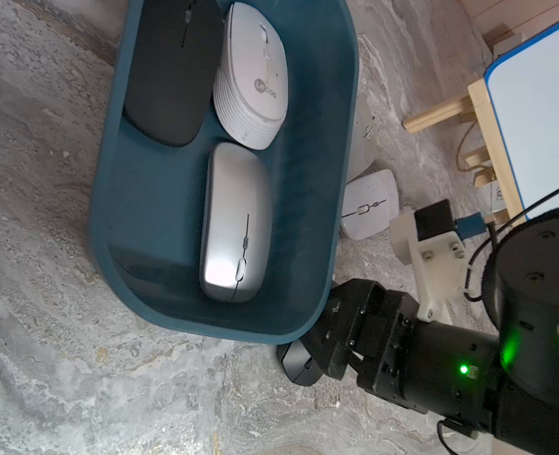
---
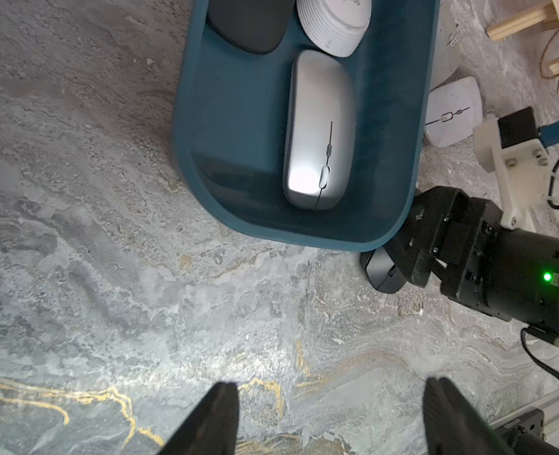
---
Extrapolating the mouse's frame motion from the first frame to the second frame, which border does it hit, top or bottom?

top

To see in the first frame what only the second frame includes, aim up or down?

down

